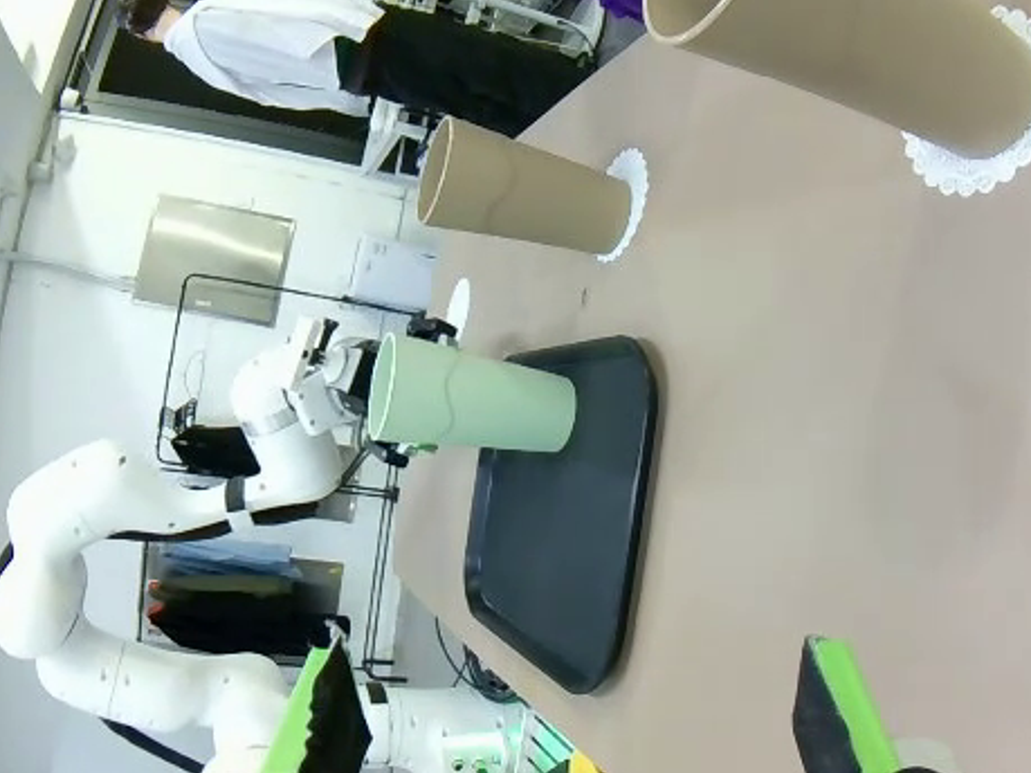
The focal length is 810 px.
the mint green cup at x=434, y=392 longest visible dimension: 16.7 centimeters
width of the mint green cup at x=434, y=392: 6.9 centimeters
